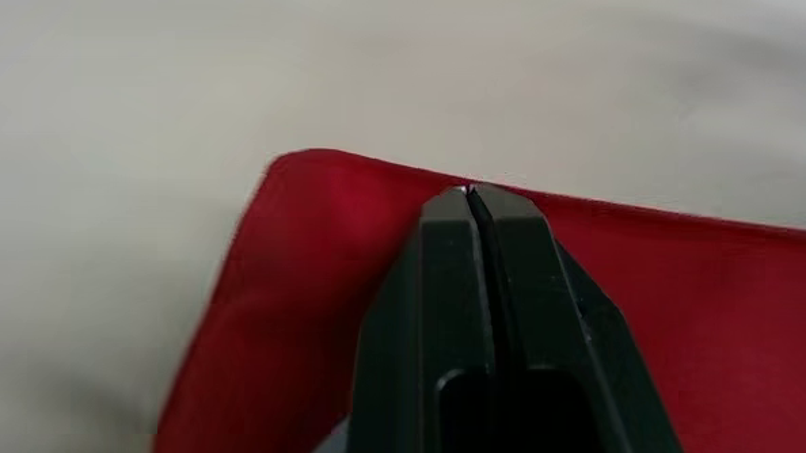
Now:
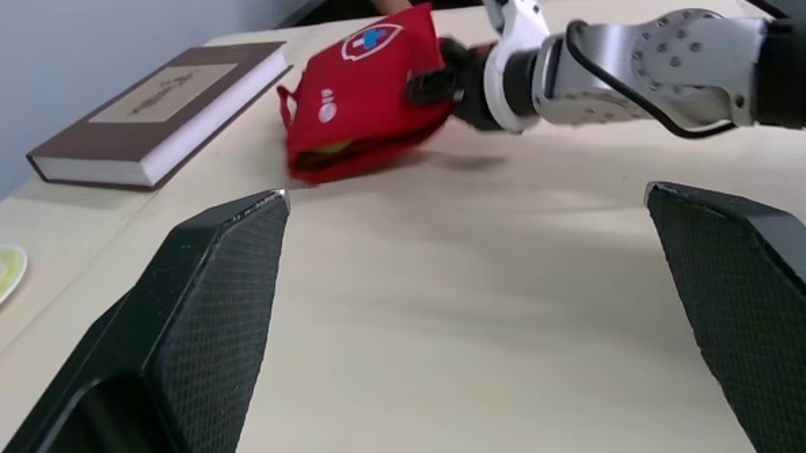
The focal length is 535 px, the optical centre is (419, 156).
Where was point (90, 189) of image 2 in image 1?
out of view
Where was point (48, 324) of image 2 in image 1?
out of view
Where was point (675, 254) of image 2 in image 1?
on the gripper
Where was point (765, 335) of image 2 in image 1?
on the gripper
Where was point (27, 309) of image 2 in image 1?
out of view
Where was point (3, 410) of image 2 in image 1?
out of view
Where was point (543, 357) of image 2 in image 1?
out of view
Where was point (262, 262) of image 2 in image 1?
on the gripper
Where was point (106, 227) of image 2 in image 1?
out of view
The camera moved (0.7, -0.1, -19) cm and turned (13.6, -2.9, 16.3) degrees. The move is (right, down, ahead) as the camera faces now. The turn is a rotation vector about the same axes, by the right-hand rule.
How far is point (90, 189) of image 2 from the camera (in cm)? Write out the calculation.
Match in image 1: out of view, so can't triangulate
Estimated depth ≈ 52.9 cm
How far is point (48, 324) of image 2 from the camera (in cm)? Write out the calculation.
Match in image 1: out of view, so can't triangulate
Estimated depth ≈ 36.9 cm
